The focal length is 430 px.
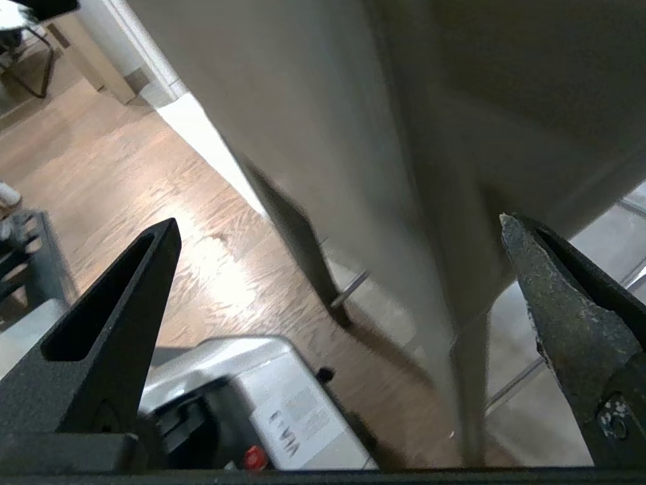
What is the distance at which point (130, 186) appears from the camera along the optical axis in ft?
4.772

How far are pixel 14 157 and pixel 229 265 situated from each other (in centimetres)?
153.7

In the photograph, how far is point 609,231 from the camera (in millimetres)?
848

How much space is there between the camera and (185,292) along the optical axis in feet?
3.561

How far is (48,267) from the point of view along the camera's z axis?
1.923 ft

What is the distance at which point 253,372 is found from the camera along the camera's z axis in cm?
71.1

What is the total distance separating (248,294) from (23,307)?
1.629 ft

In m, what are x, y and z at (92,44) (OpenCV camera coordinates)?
(-0.939, -0.803, 1.718)

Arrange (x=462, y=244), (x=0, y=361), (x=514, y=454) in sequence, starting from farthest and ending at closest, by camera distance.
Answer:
(x=514, y=454) → (x=0, y=361) → (x=462, y=244)

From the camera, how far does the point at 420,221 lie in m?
0.195

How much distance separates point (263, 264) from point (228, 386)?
15.31 inches

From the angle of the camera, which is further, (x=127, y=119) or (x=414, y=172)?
(x=127, y=119)

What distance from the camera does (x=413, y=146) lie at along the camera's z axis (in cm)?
16.2

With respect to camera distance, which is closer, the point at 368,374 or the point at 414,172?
the point at 414,172

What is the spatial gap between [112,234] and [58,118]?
42.30 inches

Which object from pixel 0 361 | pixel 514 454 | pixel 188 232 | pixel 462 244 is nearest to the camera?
pixel 462 244

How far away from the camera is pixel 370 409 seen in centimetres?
78.1

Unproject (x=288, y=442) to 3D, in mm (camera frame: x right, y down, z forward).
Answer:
(-51, 288, 619)

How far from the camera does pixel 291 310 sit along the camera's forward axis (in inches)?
37.53

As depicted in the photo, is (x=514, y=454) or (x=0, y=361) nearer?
(x=0, y=361)

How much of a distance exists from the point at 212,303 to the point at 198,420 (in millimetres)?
364

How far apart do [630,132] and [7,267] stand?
0.717m

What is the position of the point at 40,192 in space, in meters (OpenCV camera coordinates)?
(-1.121, -0.196, 1.670)
